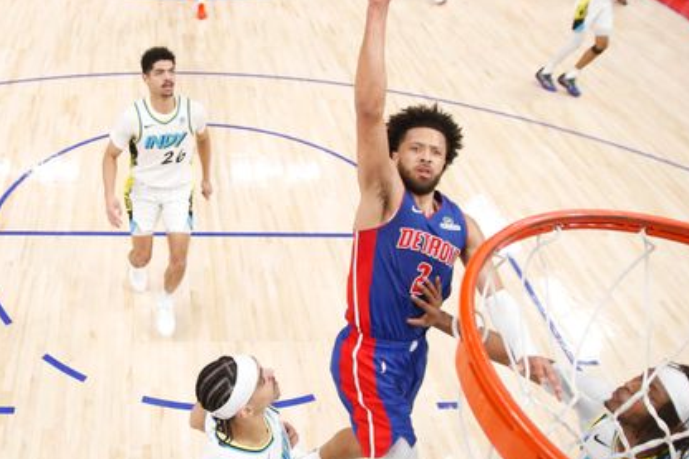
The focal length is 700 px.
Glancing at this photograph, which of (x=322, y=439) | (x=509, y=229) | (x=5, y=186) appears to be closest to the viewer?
(x=509, y=229)

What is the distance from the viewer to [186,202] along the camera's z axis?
457 cm

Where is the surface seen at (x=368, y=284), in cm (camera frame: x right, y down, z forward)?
(10, 24, 309)

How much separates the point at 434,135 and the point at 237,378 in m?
1.38

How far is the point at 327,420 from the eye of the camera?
4271mm

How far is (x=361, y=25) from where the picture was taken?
395 inches

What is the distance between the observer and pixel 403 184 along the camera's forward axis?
3.01m

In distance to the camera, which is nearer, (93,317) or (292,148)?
(93,317)

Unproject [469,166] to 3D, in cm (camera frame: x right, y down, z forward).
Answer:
(120, -61, 717)

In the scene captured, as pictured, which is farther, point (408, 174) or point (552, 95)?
point (552, 95)

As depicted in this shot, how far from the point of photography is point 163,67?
4133 mm

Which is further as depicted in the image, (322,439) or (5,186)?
(5,186)

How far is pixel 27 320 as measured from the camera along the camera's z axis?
459cm

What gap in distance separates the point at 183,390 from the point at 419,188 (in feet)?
7.21

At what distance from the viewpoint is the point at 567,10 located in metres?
11.5

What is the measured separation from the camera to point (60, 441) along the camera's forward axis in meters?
3.85

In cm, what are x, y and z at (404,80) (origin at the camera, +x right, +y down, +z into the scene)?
(69, -179, 877)

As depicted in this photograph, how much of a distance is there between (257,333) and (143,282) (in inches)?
37.1

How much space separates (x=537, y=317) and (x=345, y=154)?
2.61 m

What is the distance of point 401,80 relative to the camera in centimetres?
876

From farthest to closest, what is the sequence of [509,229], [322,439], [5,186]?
[5,186] > [322,439] > [509,229]

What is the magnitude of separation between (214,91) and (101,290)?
359 centimetres

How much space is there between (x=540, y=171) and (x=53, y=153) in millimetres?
4747
